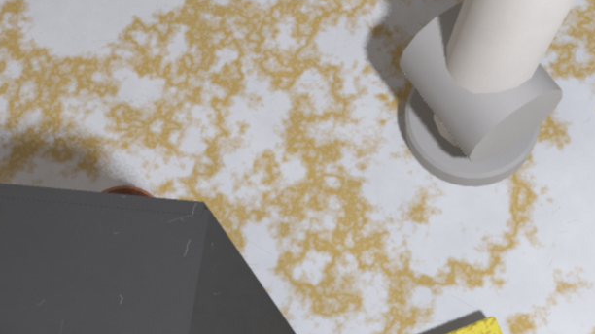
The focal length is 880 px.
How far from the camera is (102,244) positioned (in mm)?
450

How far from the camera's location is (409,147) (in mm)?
920

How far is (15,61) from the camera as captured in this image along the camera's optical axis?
1.010 metres

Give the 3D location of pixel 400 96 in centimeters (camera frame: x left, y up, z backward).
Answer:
(-11.1, 7.6, -94.5)

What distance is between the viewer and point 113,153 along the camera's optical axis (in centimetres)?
95.8

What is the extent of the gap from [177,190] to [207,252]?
0.489 m

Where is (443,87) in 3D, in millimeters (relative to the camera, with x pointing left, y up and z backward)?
(-132, 72, -787)

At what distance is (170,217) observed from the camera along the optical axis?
0.451 metres

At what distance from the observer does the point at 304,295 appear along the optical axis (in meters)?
0.883

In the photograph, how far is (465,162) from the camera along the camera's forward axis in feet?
2.872

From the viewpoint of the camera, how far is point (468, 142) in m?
0.784

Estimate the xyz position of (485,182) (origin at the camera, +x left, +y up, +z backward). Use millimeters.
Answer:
(-191, -15, -886)

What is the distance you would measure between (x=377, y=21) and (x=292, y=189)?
0.712 ft

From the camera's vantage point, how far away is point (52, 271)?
448 millimetres
